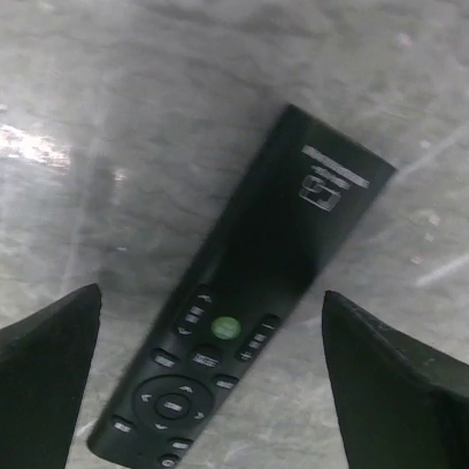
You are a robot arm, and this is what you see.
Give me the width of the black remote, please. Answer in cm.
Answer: 3.6 cm
